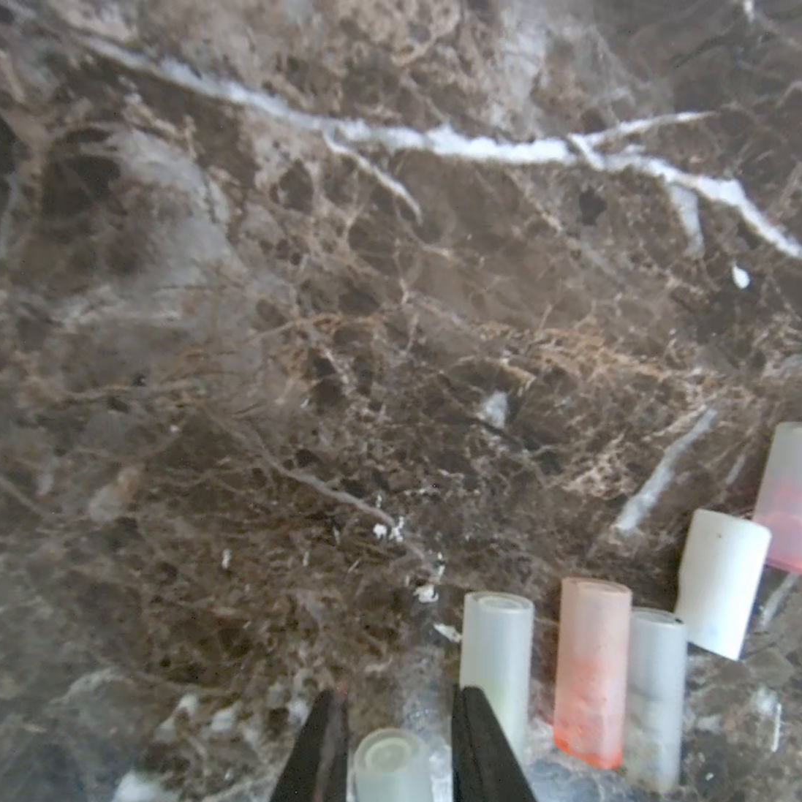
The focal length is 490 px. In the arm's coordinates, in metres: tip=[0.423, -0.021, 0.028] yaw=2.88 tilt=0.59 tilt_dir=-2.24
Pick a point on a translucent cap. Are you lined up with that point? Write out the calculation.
Translucent cap: pixel (391, 797)
Where the gripper would land: (382, 683)
Error right in the image ~ 0.000 m
Error up in the image ~ -0.020 m
Image right, in the arm's axes = (cos(yaw), sin(yaw)) = (cos(2.88), sin(2.88)) = (-0.966, 0.259)
Image up, in the arm's axes = (-sin(yaw), cos(yaw)) = (-0.259, -0.966)
Move = error right * image right + error up * image up = 0.000 * (-0.966, 0.259) + (-0.020) * (-0.259, -0.966) = (0.005, 0.019) m
New position = tip + move = (0.423, -0.021) + (0.005, 0.019) = (0.428, -0.002) m
Distance to move = sqrt(0.005**2 + 0.019**2) = 0.01965 m
Lined up (within 0.02 m)? 0.01965 < 0.02, so yes
